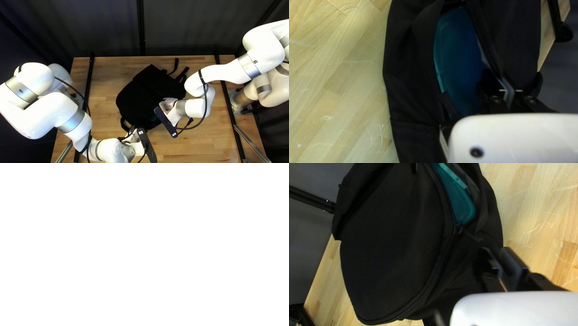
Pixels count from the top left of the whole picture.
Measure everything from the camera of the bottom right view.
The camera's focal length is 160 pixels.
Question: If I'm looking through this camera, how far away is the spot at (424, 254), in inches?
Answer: I'd say 7.1 in.

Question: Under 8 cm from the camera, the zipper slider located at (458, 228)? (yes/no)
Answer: no

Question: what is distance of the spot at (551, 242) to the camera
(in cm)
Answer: About 22.8 cm.

